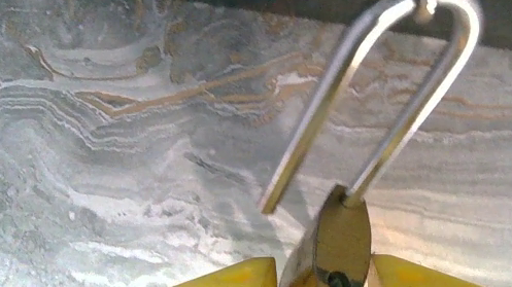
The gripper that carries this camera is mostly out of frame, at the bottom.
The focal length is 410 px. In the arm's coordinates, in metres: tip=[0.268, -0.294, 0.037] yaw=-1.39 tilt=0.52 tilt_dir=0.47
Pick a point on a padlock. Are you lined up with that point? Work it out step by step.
Padlock: at (325, 280)
Spot straight below the gripper: (319, 279)
Offset right in the picture ~ 0.004 m
Offset up in the picture ~ 0.004 m
Picture right, in the arm's axes = (cos(yaw), sin(yaw)) = (cos(-1.39), sin(-1.39)) = (0.180, -0.984)
Picture up, in the arm's axes = (-sin(yaw), cos(yaw)) = (0.984, 0.180)
Move = offset right * picture right + offset up * picture up = 0.004 * (0.180, -0.984) + 0.004 * (0.984, 0.180) = (0.005, -0.003) m
New position = tip + move = (0.268, -0.294) + (0.005, -0.003) = (0.273, -0.297) m
Distance to move = sqrt(0.005**2 + (-0.003)**2) = 0.006 m
Lined up (within 0.02 m)? 0.006 < 0.02, so yes
